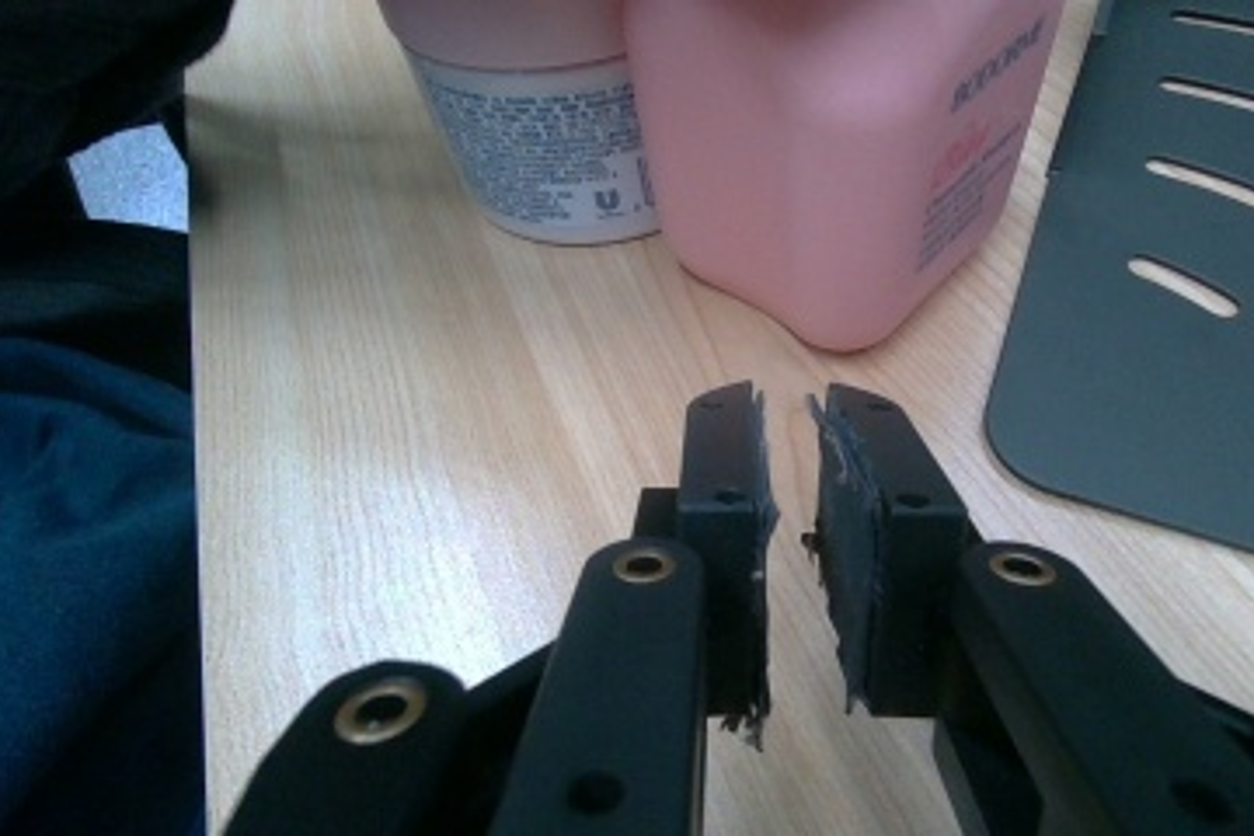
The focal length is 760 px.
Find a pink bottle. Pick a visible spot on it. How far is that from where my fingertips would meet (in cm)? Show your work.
Where the fingertips would meet: pixel (772, 461), depth ≈ 11.2 cm
Pink bottle: pixel (834, 113), depth ≈ 12.5 cm
Forward = object depth - fingertip depth = 12.5 - 11.2 = 1.3 cm
Right of the fingertips ≈ 1.1 cm
Down from the fingertips ≈ -5.7 cm
Total distance = √(forward² + right² + down²) = √(1.3² + 1.1² + (-5.7)²) = 5.9 cm
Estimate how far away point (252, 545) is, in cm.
15.7
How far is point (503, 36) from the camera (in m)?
0.158
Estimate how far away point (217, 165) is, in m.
0.245
